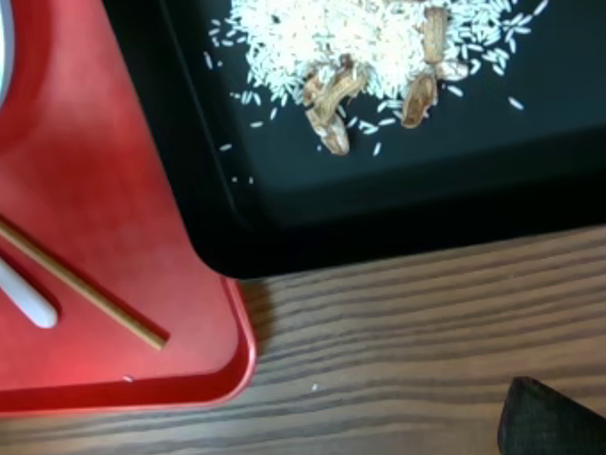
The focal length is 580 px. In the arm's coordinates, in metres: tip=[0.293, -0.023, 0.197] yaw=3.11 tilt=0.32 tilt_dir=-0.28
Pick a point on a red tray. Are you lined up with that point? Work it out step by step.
Red tray: pixel (63, 168)
Where the gripper would land: (355, 125)
Gap right in the picture ~ -0.169 m
Gap up in the picture ~ -0.041 m
Picture right, in the arm's axes = (cos(yaw), sin(yaw)) = (cos(3.11), sin(3.11)) = (-1.000, 0.032)
Picture up, in the arm's axes = (-sin(yaw), cos(yaw)) = (-0.032, -1.000)
Move = gap right * picture right + gap up * picture up = -0.169 * (-1.000, 0.032) + (-0.041) * (-0.032, -1.000) = (0.170, 0.036) m
Goal = tip + move = (0.293, -0.023) + (0.170, 0.036) = (0.463, 0.013) m
Length of the move = sqrt(0.170**2 + 0.036**2) = 0.174 m
Lined up (within 0.02 m)? 0.174 >= 0.02, so no
